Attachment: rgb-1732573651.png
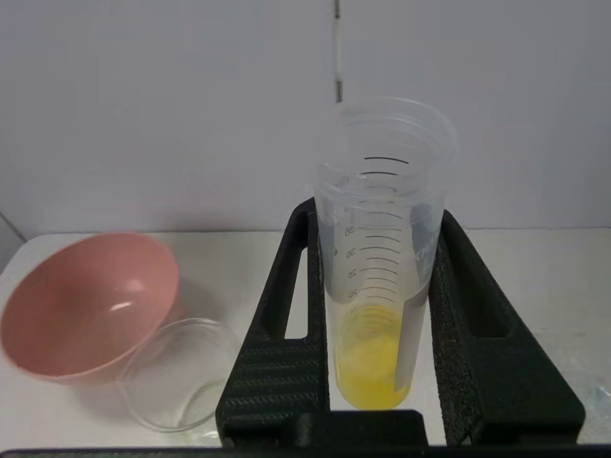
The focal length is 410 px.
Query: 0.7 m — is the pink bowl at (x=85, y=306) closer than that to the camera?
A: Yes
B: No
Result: A
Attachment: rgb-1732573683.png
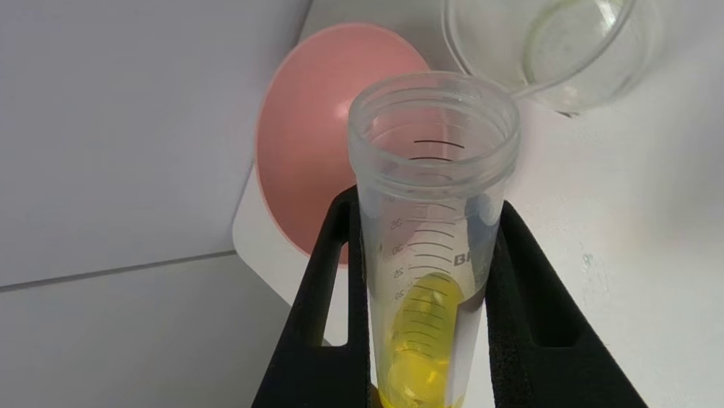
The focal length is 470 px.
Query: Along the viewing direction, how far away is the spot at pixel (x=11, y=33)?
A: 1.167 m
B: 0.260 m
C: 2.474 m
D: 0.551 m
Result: B
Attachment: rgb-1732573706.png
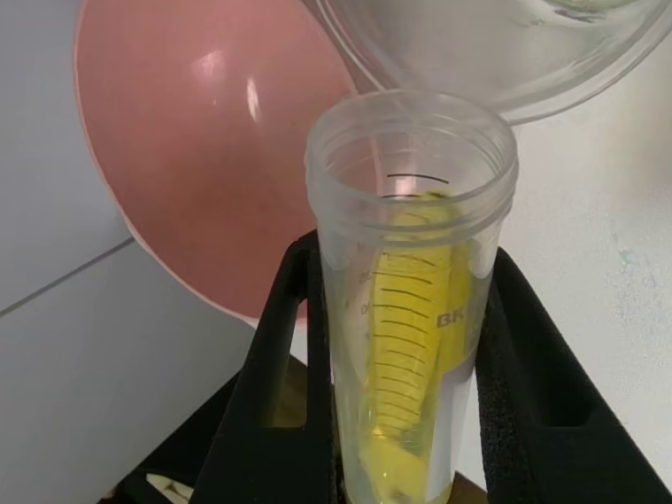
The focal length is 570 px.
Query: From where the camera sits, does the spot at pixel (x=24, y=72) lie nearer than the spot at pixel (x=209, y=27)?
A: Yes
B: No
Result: B
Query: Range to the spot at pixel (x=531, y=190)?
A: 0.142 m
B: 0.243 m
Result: B
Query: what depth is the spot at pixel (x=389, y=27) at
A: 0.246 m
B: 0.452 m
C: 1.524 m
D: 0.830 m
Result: A
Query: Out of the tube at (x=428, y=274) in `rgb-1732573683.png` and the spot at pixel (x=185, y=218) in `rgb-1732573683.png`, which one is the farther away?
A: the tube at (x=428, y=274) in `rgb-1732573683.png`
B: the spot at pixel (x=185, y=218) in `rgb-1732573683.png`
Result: B
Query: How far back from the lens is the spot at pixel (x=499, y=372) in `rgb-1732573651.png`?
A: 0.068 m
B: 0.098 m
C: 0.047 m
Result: A
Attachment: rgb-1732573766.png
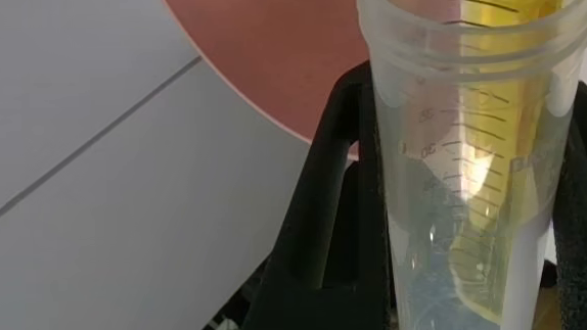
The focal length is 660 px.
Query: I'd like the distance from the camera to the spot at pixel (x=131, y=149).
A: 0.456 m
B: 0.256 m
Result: A
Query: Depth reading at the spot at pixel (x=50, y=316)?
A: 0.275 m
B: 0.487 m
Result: B
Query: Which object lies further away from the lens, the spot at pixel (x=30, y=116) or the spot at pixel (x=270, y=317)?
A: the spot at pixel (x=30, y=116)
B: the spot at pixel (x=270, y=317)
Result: A
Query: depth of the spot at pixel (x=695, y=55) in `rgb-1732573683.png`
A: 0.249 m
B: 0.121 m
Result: A
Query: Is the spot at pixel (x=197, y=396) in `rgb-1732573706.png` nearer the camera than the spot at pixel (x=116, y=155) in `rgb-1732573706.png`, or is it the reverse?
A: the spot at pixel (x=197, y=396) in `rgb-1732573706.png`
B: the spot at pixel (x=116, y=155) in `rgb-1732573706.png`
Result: B
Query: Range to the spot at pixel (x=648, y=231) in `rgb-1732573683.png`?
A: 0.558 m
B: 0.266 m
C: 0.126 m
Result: B
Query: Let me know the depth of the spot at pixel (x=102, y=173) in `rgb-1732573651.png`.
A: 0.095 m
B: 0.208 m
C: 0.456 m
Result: C
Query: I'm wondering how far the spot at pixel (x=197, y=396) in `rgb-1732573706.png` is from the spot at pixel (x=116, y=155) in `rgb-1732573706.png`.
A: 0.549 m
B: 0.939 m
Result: A
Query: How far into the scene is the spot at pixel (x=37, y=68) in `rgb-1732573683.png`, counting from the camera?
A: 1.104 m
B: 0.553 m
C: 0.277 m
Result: C
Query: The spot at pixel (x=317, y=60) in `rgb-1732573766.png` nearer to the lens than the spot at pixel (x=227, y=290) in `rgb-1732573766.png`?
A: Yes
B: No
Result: A
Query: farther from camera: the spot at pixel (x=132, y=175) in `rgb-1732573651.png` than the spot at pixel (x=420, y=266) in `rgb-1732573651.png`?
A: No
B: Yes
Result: B
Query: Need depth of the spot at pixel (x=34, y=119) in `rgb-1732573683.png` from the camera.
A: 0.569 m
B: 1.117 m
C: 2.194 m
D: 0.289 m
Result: D
